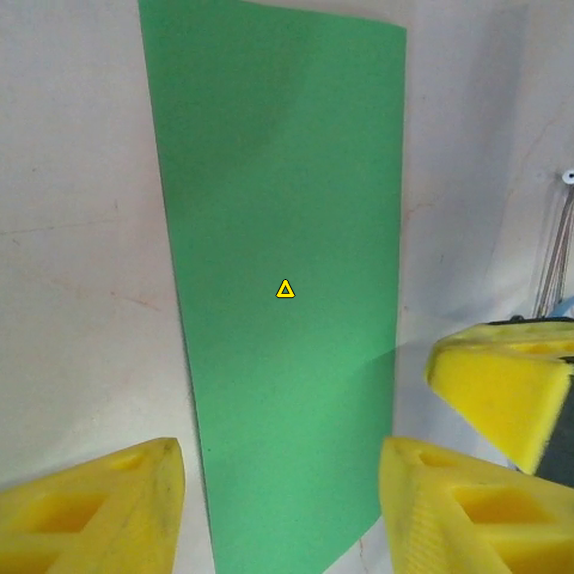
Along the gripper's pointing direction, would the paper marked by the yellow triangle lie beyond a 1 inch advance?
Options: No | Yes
Yes

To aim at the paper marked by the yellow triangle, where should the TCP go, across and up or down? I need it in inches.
0.1 inches right, 0.4 inches up.

